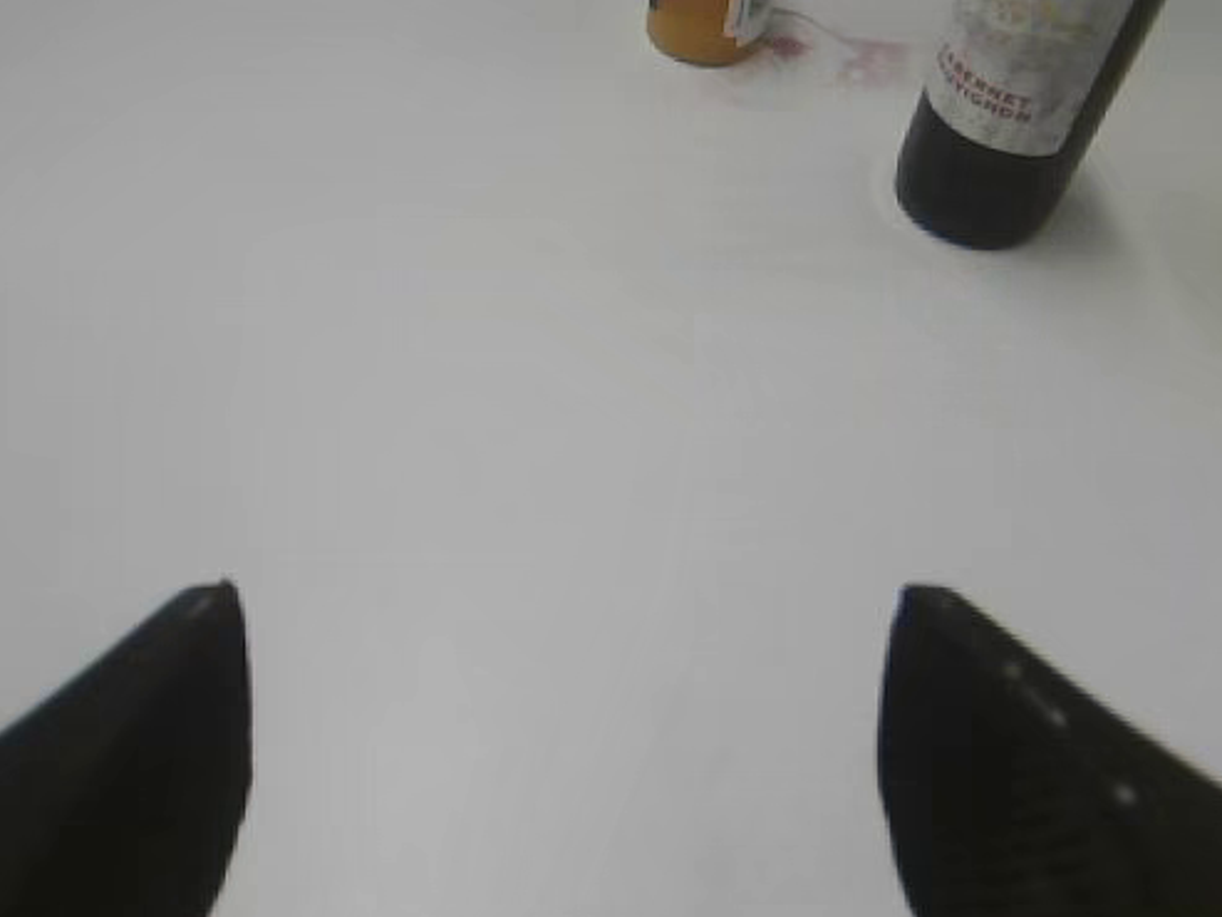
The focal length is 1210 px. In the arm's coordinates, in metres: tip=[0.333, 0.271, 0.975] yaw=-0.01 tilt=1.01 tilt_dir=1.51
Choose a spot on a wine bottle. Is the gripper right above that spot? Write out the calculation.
Wine bottle: pixel (1062, 18)
Where the gripper would land: below the picture
Offset right in the picture ≈ 0.163 m
Offset up in the picture ≈ 0.265 m
Picture right, in the arm's axes = (cos(yaw), sin(yaw)) = (cos(-0.01), sin(-0.01)) = (1.000, -0.010)
Picture up, in the arm's axes = (-sin(yaw), cos(yaw)) = (0.010, 1.000)
Move = offset right · picture right + offset up · picture up = 0.163 · (1.000, -0.010) + 0.265 · (0.010, 1.000) = (0.166, 0.263) m
Goal = tip + move = (0.333, 0.271) + (0.166, 0.263) = (0.499, 0.534) m
Length of the move = √(0.166² + 0.263²) = 0.311 m
Lined up (within 0.02 m)? 0.311 ≥ 0.02, so no
